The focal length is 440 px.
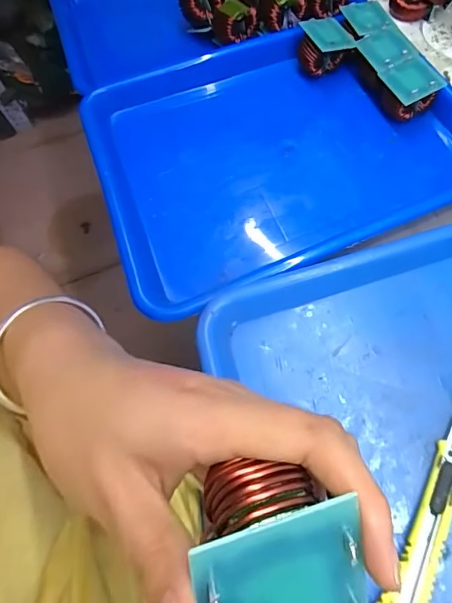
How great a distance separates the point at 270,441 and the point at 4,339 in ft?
0.52

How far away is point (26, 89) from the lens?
1.30 metres

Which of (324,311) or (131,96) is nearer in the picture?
(324,311)

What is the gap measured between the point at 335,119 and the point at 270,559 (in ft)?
1.22

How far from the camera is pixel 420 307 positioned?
32.5 centimetres

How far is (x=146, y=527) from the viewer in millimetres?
151

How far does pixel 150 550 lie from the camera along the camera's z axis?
0.481 ft

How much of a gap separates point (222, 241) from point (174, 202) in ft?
0.19

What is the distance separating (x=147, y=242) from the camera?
1.234ft

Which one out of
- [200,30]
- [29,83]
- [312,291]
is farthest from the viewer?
[29,83]

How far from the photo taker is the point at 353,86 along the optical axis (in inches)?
15.92

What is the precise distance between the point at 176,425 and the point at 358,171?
1.001 ft

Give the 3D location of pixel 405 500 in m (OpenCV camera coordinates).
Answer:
(0.111, 0.115, 0.292)

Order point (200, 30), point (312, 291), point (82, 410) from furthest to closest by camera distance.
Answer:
point (200, 30), point (312, 291), point (82, 410)

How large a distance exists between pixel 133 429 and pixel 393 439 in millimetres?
203

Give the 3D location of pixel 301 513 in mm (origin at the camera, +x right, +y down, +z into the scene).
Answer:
(22, 54, 135)

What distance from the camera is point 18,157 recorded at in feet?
4.89

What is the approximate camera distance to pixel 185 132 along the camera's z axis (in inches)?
16.50

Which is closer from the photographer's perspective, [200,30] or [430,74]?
[430,74]

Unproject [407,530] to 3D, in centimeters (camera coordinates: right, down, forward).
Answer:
(10.8, 12.7, 28.6)

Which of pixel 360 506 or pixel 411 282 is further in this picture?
pixel 411 282

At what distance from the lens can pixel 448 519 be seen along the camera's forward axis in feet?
0.91

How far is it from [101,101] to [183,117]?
78 mm
